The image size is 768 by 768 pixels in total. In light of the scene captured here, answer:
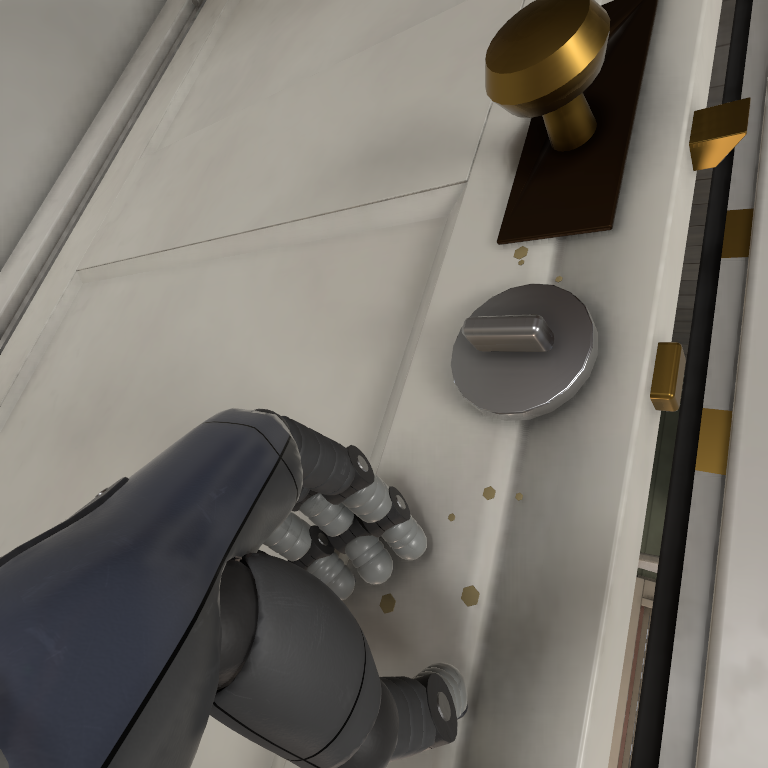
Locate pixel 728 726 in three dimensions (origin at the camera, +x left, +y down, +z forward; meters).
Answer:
(-0.126, 0.125, 0.186)

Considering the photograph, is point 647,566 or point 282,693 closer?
point 282,693

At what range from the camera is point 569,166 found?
24.4 cm

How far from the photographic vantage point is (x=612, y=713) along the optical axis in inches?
6.75

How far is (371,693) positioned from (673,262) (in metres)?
0.200

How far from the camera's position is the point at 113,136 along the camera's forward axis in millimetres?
788

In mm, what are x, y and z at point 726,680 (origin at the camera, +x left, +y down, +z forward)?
(-129, 112, 191)

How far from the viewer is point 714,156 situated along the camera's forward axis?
0.745 feet

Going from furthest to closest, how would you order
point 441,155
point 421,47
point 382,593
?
point 421,47 > point 441,155 > point 382,593

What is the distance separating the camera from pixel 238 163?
1.601 ft

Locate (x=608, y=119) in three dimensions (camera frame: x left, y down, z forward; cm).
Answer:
(-10.7, -12.6, 24.2)

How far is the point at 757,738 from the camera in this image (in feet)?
0.594

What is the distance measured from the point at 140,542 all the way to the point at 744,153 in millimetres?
363

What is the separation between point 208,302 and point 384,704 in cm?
37.3

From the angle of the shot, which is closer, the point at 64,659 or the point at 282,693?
the point at 64,659

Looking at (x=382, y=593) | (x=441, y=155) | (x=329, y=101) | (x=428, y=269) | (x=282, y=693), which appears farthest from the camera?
(x=329, y=101)

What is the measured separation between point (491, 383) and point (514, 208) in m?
0.099

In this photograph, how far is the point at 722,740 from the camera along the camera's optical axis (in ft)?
0.608

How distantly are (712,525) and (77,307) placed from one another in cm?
66.3

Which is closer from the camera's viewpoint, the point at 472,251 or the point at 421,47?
the point at 472,251

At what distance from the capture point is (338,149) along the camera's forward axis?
1.270 feet

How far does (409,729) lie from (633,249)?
0.623 ft

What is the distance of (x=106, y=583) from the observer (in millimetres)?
72
